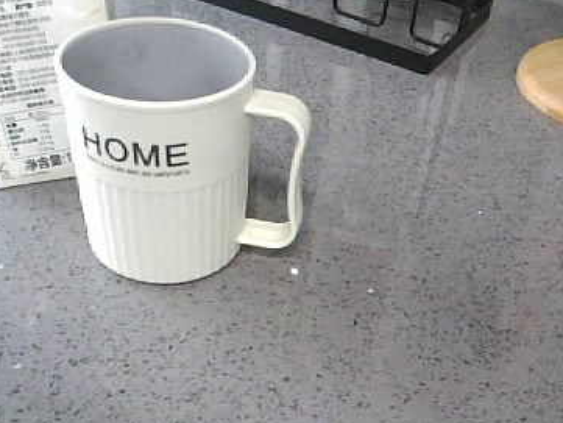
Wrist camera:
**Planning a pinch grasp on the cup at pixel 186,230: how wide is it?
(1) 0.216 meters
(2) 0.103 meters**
(2)

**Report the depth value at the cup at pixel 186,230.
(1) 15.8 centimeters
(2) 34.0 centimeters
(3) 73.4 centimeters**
(2)

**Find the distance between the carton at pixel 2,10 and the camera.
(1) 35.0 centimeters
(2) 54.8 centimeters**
(1)

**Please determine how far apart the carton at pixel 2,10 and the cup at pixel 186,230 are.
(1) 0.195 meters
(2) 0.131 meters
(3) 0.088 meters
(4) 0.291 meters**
(2)

